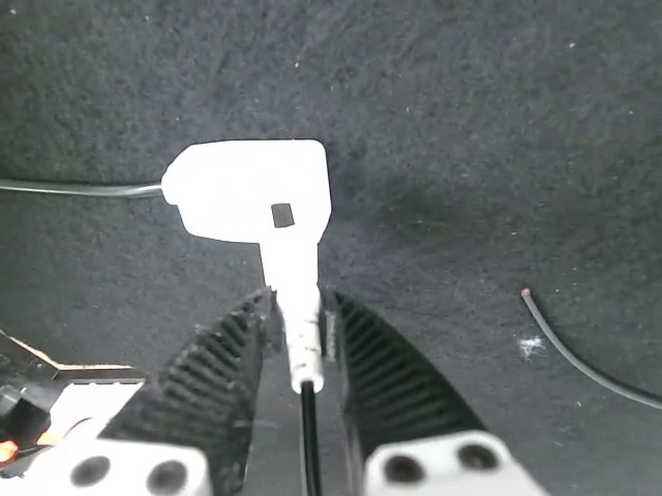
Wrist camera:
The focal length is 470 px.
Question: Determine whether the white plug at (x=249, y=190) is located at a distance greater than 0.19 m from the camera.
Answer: no

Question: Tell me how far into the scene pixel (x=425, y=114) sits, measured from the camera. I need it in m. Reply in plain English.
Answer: Pixel (x=425, y=114) has a depth from the camera of 0.144 m.

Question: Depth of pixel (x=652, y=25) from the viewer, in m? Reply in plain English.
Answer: The z-distance from the camera to pixel (x=652, y=25) is 0.121 m.

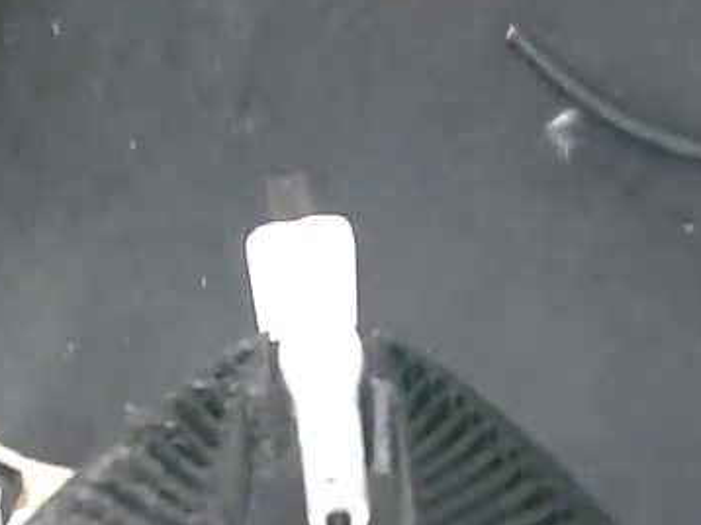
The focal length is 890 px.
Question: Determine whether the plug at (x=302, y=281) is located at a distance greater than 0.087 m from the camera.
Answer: yes

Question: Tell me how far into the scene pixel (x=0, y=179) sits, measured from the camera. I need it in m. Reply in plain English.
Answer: Pixel (x=0, y=179) has a depth from the camera of 0.231 m.

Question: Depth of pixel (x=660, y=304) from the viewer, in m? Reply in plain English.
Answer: The z-distance from the camera to pixel (x=660, y=304) is 0.251 m.

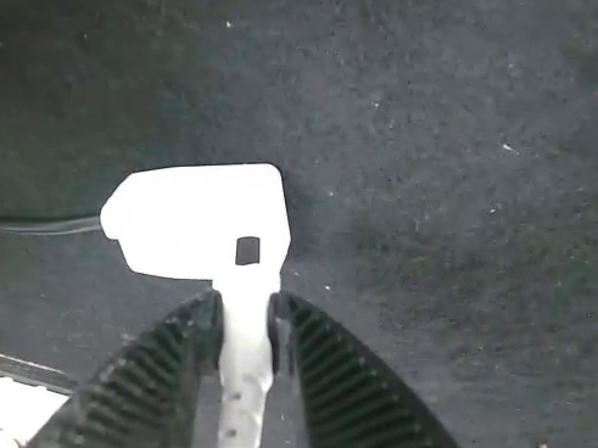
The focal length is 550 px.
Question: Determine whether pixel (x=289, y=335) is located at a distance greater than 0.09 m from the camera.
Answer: yes

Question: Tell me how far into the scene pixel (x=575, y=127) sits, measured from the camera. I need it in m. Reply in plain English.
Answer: Pixel (x=575, y=127) has a depth from the camera of 0.147 m.

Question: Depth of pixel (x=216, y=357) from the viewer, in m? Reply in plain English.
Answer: The z-distance from the camera to pixel (x=216, y=357) is 0.123 m.

